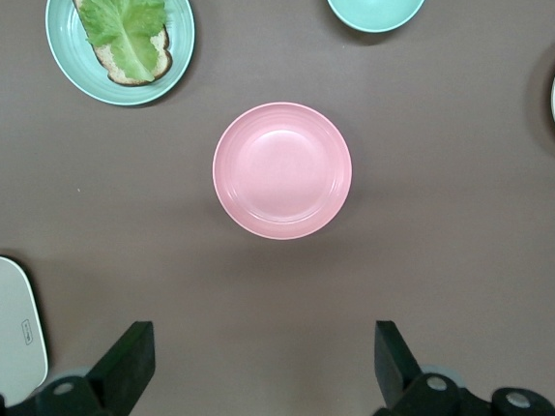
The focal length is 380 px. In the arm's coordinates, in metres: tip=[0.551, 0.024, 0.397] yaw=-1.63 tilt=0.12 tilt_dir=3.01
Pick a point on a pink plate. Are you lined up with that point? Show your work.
Pink plate: pixel (282, 159)
Spot straight below the gripper: (284, 173)
Error right in the picture ≈ -0.002 m
Error up in the picture ≈ 0.021 m
Picture right, in the arm's axes = (cos(yaw), sin(yaw)) = (cos(-1.63), sin(-1.63)) = (-0.059, -0.998)
Picture up, in the arm's axes = (-sin(yaw), cos(yaw)) = (0.998, -0.059)
Move = error right × picture right + error up × picture up = -0.002 × (-0.059, -0.998) + 0.021 × (0.998, -0.059) = (0.021, 0.001) m
New position = tip + move = (0.551, 0.024) + (0.021, 0.001) = (0.572, 0.025) m
Length of the move = √(0.021² + 0.001²) = 0.021 m
Lined up (within 0.02 m)? 0.021 ≥ 0.02, so no
